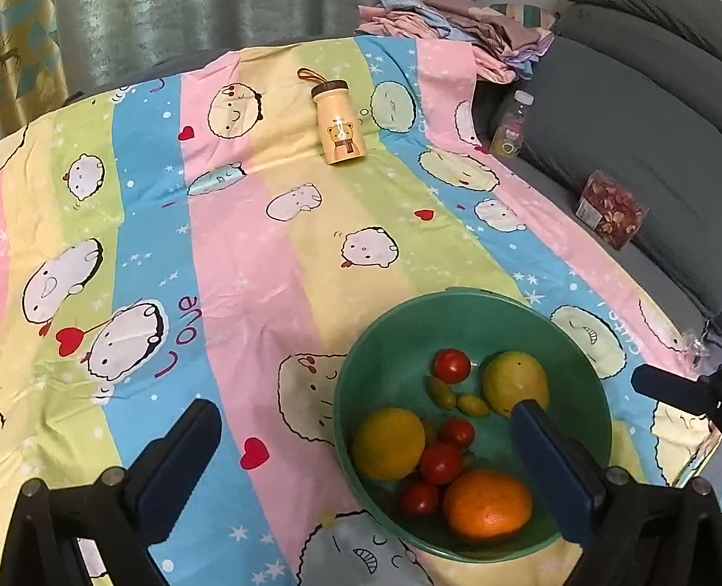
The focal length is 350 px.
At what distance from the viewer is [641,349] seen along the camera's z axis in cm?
33.8

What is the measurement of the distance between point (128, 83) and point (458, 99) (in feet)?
2.138

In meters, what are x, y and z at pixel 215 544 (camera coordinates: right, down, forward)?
(-0.114, 0.193, 0.198)

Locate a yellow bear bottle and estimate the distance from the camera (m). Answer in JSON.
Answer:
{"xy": [338, 125], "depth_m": 0.501}

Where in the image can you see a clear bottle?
(512, 125)

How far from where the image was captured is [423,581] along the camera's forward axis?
0.544 feet

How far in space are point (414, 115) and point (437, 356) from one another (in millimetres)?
529

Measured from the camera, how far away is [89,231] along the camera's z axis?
0.435 meters

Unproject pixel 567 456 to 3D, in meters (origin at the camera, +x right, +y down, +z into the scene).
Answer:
(0.053, 0.042, 0.070)

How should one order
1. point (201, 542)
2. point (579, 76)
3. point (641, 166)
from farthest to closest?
point (579, 76)
point (641, 166)
point (201, 542)

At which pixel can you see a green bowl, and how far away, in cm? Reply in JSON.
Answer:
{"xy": [369, 364], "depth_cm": 25.4}

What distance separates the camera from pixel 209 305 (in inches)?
13.17

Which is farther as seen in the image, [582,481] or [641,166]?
[641,166]

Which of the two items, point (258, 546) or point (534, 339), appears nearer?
point (258, 546)

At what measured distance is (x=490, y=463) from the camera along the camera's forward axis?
0.250 metres

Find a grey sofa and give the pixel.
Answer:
[678, 122]

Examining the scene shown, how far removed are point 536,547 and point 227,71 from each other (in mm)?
660

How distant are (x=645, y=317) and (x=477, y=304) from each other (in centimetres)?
34.4

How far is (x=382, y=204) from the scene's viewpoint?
47.6cm

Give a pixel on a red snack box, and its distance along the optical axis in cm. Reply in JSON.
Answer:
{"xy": [614, 209], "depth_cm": 47.1}

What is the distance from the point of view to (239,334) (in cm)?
29.5

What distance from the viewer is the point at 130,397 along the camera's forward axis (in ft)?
0.816
